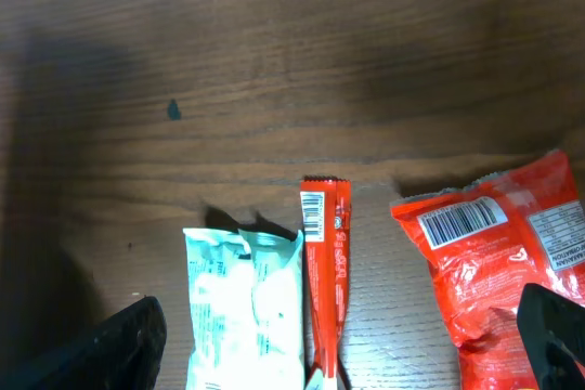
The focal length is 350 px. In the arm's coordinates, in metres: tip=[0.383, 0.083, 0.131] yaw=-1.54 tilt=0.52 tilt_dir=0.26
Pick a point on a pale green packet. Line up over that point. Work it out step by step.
Pale green packet: pixel (243, 263)
Going straight down, the gripper lands at: (361, 262)
Gap right in the image ~ -0.073 m
Gap up in the image ~ 0.000 m
Image right, in the arm's axes = (cos(yaw), sin(yaw)) = (cos(-1.54), sin(-1.54)) = (0.031, -1.000)
Image up, in the arm's axes = (-sin(yaw), cos(yaw)) = (1.000, 0.031)
Move = gap right * image right + gap up * image up = -0.073 * (0.031, -1.000) + 0.000 * (1.000, 0.031) = (-0.002, 0.073) m
New position = tip + move = (0.383, 0.083) + (-0.002, 0.073) = (0.381, 0.156) m
Length of the move = sqrt((-0.002)**2 + 0.073**2) = 0.073 m
Lined up to begin with (within 0.02 m)? 0.073 >= 0.02, so no
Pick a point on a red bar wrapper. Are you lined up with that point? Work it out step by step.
Red bar wrapper: pixel (498, 232)
Going straight down, the gripper lands at: (361, 262)
Gap right in the image ~ 0.076 m
Gap up in the image ~ 0.022 m
Image right, in the arm's axes = (cos(yaw), sin(yaw)) = (cos(-1.54), sin(-1.54)) = (0.031, -1.000)
Image up, in the arm's axes = (-sin(yaw), cos(yaw)) = (1.000, 0.031)
Move = gap right * image right + gap up * image up = 0.076 * (0.031, -1.000) + 0.022 * (1.000, 0.031) = (0.024, -0.075) m
New position = tip + move = (0.383, 0.083) + (0.024, -0.075) = (0.407, 0.008) m
Length of the move = sqrt(0.024**2 + (-0.075)**2) = 0.079 m
Lined up (within 0.02 m)? 0.079 >= 0.02, so no
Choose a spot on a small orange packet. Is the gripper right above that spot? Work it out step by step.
Small orange packet: pixel (325, 193)
Going straight down, the gripper lands at: (361, 262)
Gap right in the image ~ -0.024 m
Gap up in the image ~ 0.046 m
Image right, in the arm's axes = (cos(yaw), sin(yaw)) = (cos(-1.54), sin(-1.54)) = (0.031, -1.000)
Image up, in the arm's axes = (-sin(yaw), cos(yaw)) = (1.000, 0.031)
Move = gap right * image right + gap up * image up = -0.024 * (0.031, -1.000) + 0.046 * (1.000, 0.031) = (0.045, 0.025) m
New position = tip + move = (0.383, 0.083) + (0.045, 0.025) = (0.428, 0.108) m
Length of the move = sqrt(0.045**2 + 0.025**2) = 0.051 m
Lined up (within 0.02 m)? 0.051 >= 0.02, so no
